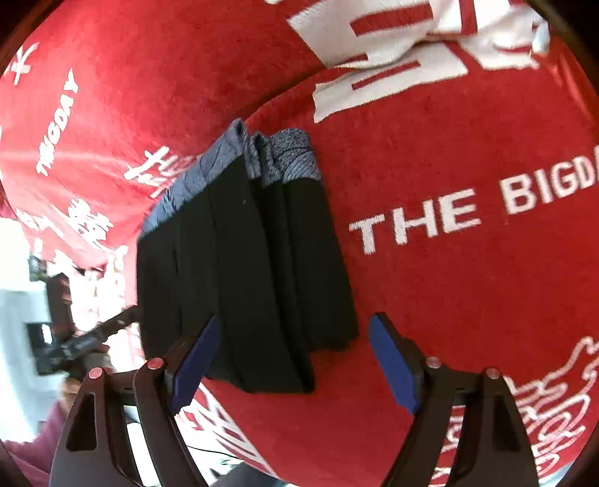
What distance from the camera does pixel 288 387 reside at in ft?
0.413

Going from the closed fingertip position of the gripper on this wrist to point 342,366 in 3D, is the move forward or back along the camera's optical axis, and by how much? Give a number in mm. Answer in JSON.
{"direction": "forward", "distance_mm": 30}

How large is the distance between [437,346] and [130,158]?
41.7 centimetres

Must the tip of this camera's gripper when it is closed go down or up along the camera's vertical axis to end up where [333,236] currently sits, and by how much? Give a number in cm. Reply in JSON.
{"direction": "up", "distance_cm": 4.9}

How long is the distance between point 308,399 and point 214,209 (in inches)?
6.89

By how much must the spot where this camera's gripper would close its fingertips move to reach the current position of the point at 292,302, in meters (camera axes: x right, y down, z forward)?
(-0.003, -0.010, 0.000)

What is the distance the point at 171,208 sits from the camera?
203mm

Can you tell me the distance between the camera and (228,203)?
14.9cm

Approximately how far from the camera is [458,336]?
0.374 feet

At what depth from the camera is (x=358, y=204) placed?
16.5 centimetres

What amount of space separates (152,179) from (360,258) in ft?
1.173

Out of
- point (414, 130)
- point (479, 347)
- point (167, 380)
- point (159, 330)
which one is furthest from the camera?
point (159, 330)

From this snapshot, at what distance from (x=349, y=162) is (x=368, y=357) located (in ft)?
0.494

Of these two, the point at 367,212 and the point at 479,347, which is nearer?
the point at 479,347

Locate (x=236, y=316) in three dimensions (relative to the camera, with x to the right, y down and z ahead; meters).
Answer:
(-0.038, 0.039, 0.142)

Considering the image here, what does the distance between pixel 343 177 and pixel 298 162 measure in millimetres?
40

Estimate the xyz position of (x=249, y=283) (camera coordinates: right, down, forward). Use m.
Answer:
(-0.028, 0.017, 0.139)

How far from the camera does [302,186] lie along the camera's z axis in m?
0.151

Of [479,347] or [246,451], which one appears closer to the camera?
[479,347]

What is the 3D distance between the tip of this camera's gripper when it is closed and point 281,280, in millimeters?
25

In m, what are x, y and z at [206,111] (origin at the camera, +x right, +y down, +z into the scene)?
(-0.096, -0.157, 0.201)

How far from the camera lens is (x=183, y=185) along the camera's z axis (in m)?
0.187

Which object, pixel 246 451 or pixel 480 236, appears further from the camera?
pixel 246 451

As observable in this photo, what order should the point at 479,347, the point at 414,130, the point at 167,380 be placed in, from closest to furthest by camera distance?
the point at 167,380 < the point at 479,347 < the point at 414,130

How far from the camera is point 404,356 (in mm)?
73

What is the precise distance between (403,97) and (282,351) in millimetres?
219

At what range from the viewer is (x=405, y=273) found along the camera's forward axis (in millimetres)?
141
